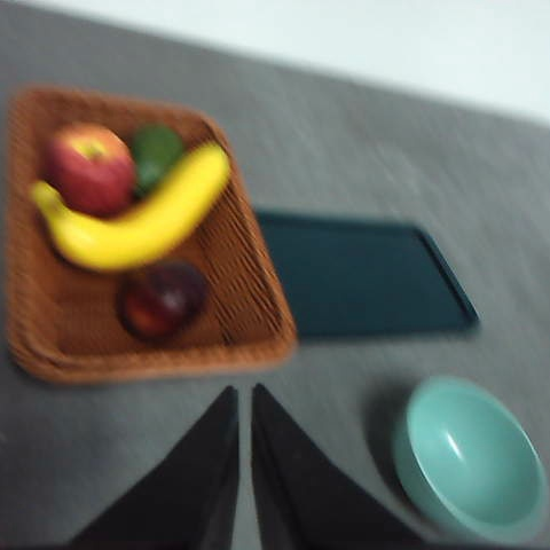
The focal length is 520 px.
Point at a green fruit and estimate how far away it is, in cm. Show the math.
Position in the image: (158, 150)
Opposite edges: (131, 143), (167, 173)
Size in pixels = √((167 - 131)² + (173 - 143)²) = 47 px
Real size ≈ 4.0 cm
Depth = focal length · real size / size in pixels = 520 · 4.0 / 47 = 44.3 cm
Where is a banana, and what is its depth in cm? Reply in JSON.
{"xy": [141, 217], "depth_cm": 41.7}
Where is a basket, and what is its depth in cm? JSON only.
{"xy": [42, 345], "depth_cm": 31.1}
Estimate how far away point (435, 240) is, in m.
0.655
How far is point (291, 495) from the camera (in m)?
0.077
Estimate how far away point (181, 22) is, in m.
0.731
